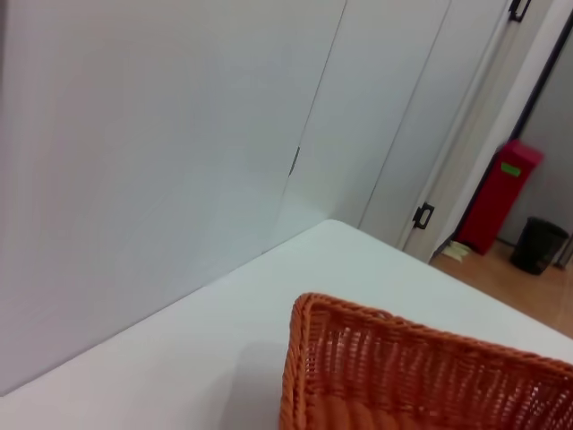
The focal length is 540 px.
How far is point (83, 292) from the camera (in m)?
0.427
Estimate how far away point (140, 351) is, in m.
0.500
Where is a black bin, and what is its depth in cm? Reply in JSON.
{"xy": [540, 244], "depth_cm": 330.9}
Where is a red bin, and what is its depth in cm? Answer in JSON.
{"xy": [501, 193], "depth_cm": 325.4}
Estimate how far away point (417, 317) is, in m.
0.698
